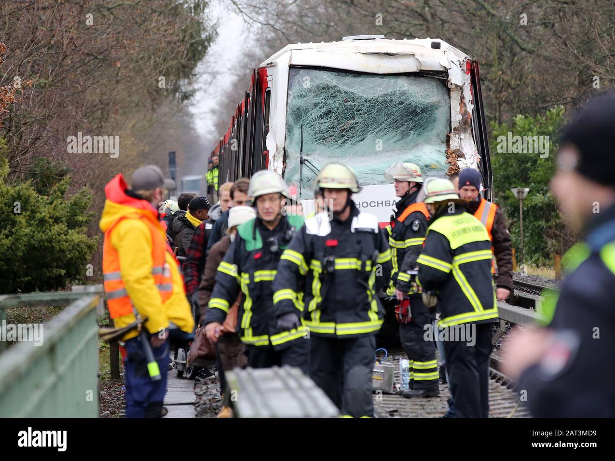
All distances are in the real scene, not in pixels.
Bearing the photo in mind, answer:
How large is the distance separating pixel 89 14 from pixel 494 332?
12209mm

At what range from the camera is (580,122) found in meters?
1.97

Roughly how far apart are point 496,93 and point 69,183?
14399 millimetres

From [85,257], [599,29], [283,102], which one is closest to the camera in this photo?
[283,102]

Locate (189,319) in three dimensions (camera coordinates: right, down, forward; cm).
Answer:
(-77, 58, 553)

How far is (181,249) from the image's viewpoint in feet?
32.0

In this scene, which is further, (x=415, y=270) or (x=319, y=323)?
(x=415, y=270)

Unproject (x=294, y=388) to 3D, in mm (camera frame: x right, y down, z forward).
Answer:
(-52, 659, 3539)

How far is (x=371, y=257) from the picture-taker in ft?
18.7

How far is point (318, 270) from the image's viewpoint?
5672 mm

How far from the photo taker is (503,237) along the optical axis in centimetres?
727

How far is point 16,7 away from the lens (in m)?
14.5

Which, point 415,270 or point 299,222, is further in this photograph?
point 415,270

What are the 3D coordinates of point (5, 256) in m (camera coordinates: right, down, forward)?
(-4.22, 0.36, 11.88)

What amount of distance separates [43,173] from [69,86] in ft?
10.2

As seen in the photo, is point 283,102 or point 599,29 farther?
point 599,29

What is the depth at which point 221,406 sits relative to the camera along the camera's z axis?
716cm

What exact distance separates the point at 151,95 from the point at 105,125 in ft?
19.3

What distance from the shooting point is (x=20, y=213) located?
41.0 ft

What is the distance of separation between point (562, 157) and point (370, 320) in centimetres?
365

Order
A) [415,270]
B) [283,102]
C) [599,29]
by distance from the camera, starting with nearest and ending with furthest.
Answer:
[415,270] → [283,102] → [599,29]

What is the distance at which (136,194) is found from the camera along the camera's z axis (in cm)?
553

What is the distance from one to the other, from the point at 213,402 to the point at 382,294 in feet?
7.85
